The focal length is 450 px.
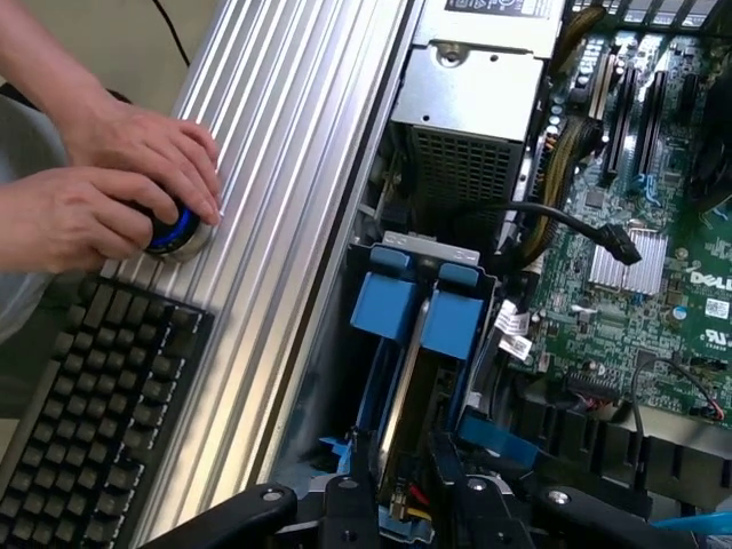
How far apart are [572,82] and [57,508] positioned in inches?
20.11

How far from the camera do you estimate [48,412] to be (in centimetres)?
35.5

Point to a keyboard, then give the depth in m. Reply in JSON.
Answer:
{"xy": [103, 395], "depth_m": 0.353}

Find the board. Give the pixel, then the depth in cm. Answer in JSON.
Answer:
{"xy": [642, 173], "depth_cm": 31.4}

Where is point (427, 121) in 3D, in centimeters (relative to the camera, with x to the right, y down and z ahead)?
(2.8, -7.3, 20.6)

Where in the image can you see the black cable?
(571, 222)

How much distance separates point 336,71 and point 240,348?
0.27m

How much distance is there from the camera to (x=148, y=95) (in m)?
1.53

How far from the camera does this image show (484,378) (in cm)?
24.4

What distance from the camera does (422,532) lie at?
0.570 feet

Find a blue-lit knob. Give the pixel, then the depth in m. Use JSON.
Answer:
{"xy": [174, 231], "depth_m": 0.382}

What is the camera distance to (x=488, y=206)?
25.4 centimetres

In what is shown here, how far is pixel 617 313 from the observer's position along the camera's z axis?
30.3 centimetres

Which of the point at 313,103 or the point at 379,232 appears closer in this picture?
the point at 379,232

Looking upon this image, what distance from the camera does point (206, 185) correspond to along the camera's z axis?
0.39 m

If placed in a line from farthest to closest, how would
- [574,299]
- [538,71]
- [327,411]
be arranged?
[574,299], [327,411], [538,71]

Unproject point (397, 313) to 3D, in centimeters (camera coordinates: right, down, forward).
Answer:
(1.4, 1.5, 19.7)

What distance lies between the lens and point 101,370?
1.173 feet

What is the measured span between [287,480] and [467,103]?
188 millimetres

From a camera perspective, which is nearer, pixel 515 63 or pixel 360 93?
pixel 515 63

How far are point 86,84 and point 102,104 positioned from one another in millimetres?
20
